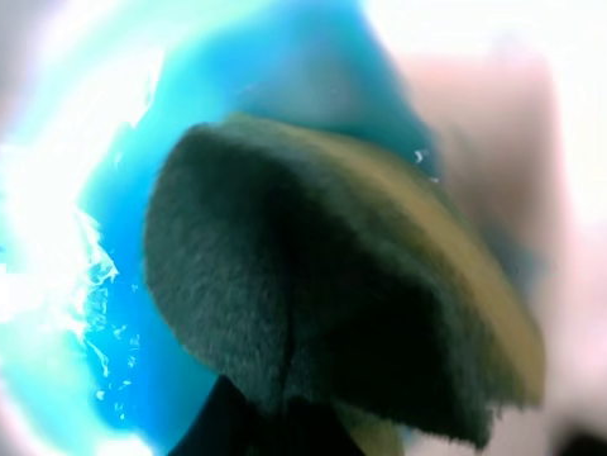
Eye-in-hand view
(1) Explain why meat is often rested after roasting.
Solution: Resting lets the juices settle back through the meat so that fewer run out when it is cut.
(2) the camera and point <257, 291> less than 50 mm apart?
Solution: no
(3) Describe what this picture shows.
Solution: A close-up shows a bent sponge with a dark green scouring side and a yellowish side, held in front of a shiny, blurry blue surface.
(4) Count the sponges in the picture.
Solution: There is one sponge.
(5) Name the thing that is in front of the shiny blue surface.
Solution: A sponge
